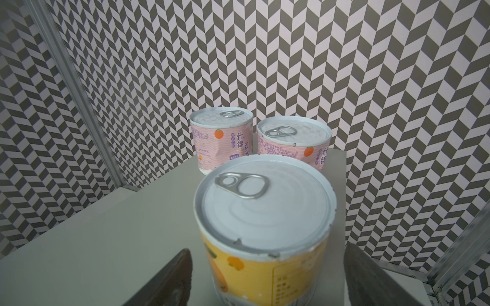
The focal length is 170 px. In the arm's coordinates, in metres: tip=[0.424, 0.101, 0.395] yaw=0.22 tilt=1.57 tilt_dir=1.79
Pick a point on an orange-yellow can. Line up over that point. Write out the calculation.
Orange-yellow can: pixel (266, 202)
Spot straight below the gripper: (261, 258)
Offset right in the image ≈ 0.002 m
Offset up in the image ≈ 0.006 m
Image right, in the arm's axes = (cos(yaw), sin(yaw)) = (cos(0.22), sin(0.22)) = (0.976, 0.218)
Image up, in the arm's axes = (-sin(yaw), cos(yaw)) = (-0.218, 0.976)
Move = offset right · image right + offset up · image up = 0.002 · (0.976, 0.218) + 0.006 · (-0.218, 0.976) = (0.001, 0.006) m
Goal = tip + move = (0.424, 0.101) + (0.001, 0.006) = (0.425, 0.107) m
Length of the move = √(0.001² + 0.006²) = 0.006 m
Lined up already (within 0.02 m)? 0.006 < 0.02, so yes
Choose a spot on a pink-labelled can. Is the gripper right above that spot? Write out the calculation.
Pink-labelled can: pixel (296, 137)
Spot straight below the gripper: (261, 258)
Offset right in the image ≈ 0.032 m
Offset up in the image ≈ 0.090 m
Image right, in the arm's axes = (cos(yaw), sin(yaw)) = (cos(0.22), sin(0.22)) = (0.976, 0.218)
Image up, in the arm's axes = (-sin(yaw), cos(yaw)) = (-0.218, 0.976)
Move = offset right · image right + offset up · image up = 0.032 · (0.976, 0.218) + 0.090 · (-0.218, 0.976) = (0.012, 0.095) m
Goal = tip + move = (0.424, 0.101) + (0.012, 0.095) = (0.436, 0.196) m
Length of the move = √(0.012² + 0.095²) = 0.096 m
Lined up (within 0.02 m)? 0.096 ≥ 0.02, so no
